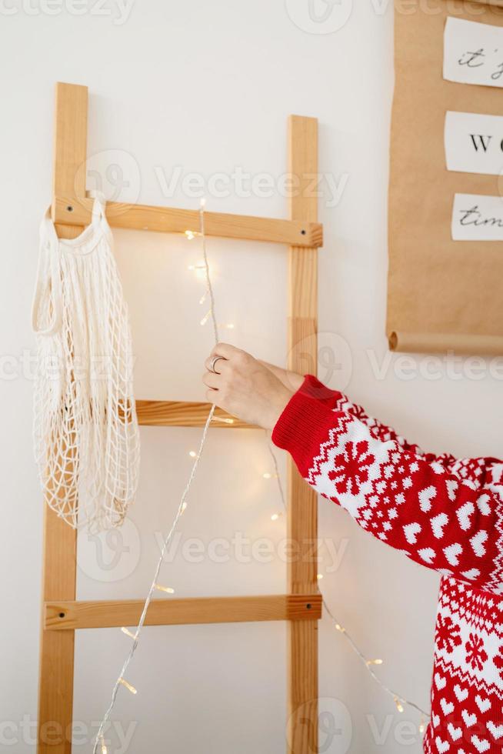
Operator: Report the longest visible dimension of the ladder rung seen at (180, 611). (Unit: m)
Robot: 0.4
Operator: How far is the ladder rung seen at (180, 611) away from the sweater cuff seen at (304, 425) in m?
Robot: 0.5
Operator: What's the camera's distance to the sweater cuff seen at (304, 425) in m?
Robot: 1.5
